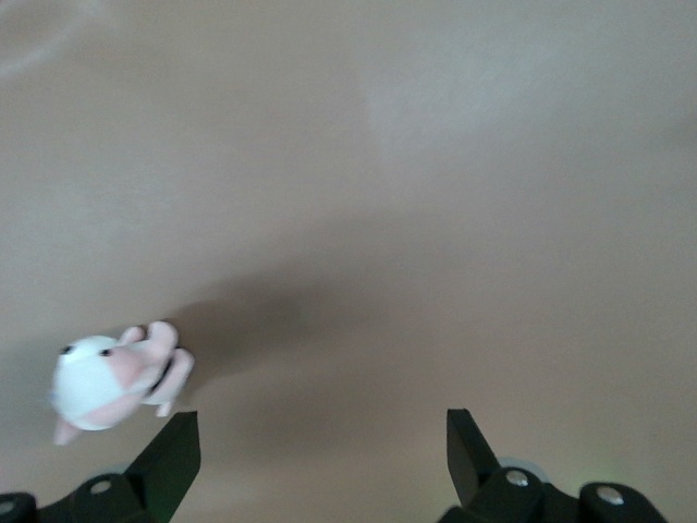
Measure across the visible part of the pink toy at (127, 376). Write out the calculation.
Real size ~ 18.6 cm
Edge pixels: (51, 398), (191, 358)
Size in pixels = sqrt((191 - 51)**2 + (398 - 358)**2) = 146 px
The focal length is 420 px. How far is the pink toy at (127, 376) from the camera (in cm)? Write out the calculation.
Distance = focal length * real size / size in pixels = 420 * 18.6 / 146 = 53.5 cm
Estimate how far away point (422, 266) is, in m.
0.578
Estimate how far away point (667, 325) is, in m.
0.560
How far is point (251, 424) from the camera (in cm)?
67.4
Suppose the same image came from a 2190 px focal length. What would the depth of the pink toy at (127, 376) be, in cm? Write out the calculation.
Distance = focal length * real size / size in pixels = 2190 * 18.6 / 146 = 279.0 cm
